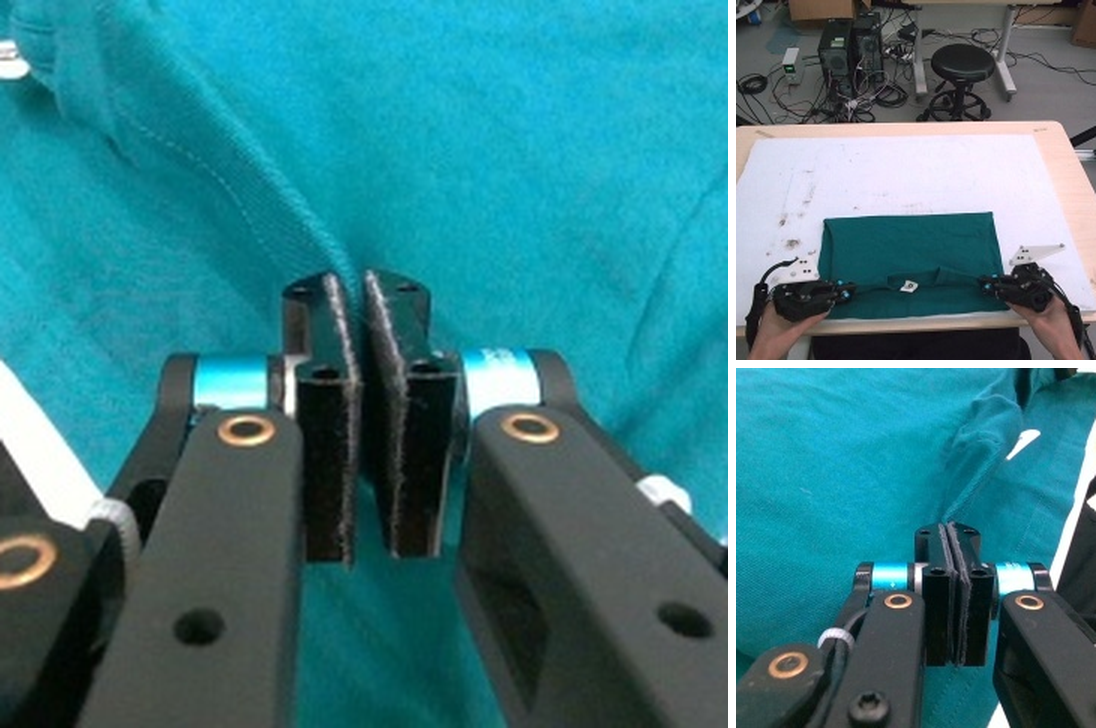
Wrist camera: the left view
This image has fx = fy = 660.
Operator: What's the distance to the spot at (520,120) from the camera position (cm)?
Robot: about 14.3 centimetres
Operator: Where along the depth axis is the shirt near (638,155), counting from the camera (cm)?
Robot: about 13.6 centimetres
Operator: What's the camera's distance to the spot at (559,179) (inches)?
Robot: about 5.5 inches
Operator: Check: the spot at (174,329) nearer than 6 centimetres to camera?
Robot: no
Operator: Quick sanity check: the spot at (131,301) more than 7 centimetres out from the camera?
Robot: yes
